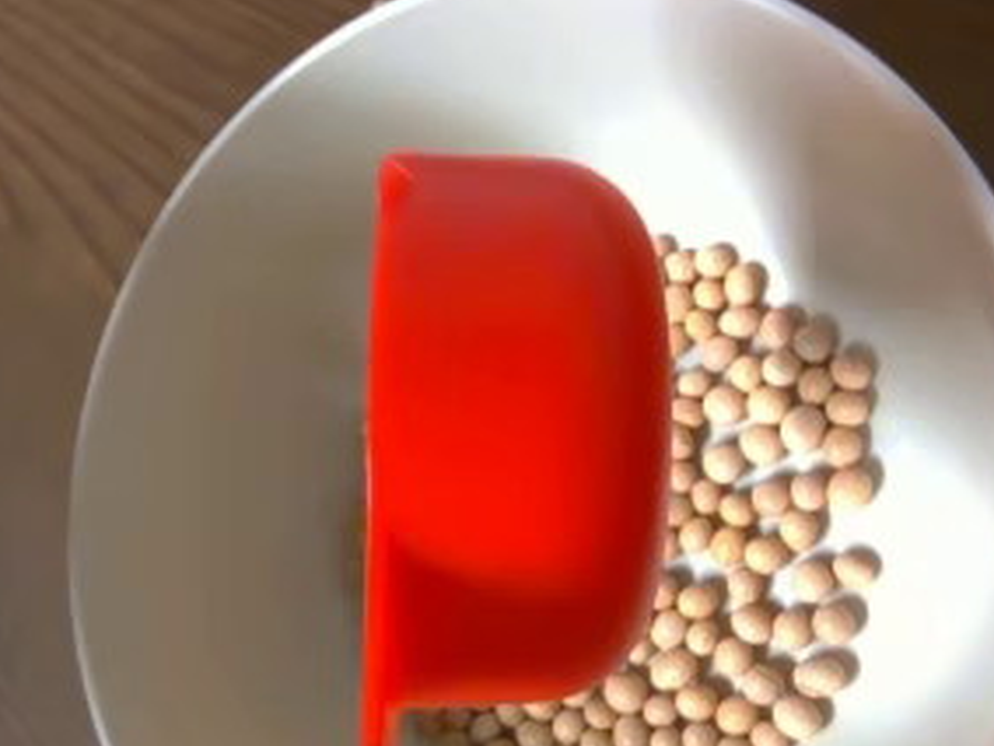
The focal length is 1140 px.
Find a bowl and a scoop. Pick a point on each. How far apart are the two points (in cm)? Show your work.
Bowl: pixel (621, 64), depth ≈ 17.9 cm
Scoop: pixel (519, 344), depth ≈ 9.4 cm
Offset across the image ≈ 6.2 cm
Depth offset = 17.9 − 9.4 = 8.5 cm
Total distance = √(offset across the image² + depth offset²) = √(6.2² + 8.5²) = 10.5 cm
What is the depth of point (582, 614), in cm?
9.5
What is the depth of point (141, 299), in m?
0.218
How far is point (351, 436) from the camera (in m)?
0.254
